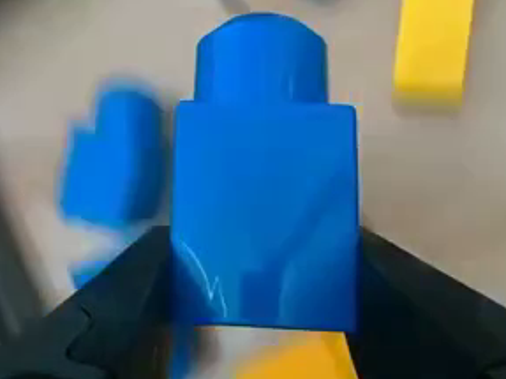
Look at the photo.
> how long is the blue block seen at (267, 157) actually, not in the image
Around 0.050 metres
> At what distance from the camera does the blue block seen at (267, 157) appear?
Around 0.088 metres
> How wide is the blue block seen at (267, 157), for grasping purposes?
Around 0.028 metres
